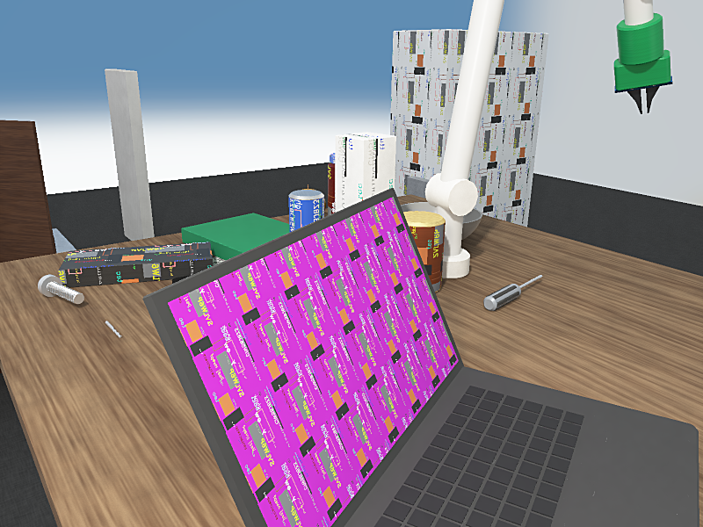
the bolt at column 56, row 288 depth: 83.0cm
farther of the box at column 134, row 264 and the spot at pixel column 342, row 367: the box at column 134, row 264
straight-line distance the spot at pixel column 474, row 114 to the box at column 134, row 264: 55.1cm
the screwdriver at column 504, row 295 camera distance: 82.9cm
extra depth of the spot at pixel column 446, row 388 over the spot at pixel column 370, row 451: 13.0cm
